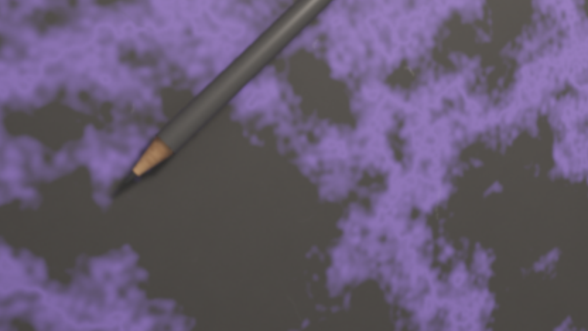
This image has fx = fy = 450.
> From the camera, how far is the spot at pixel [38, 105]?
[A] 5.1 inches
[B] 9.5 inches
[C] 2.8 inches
A
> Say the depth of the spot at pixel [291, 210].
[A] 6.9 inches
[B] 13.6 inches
A
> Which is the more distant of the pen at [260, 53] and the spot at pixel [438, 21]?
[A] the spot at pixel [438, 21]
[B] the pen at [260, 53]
A
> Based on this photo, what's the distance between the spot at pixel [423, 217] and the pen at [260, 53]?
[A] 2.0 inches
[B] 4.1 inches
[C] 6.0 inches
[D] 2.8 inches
B
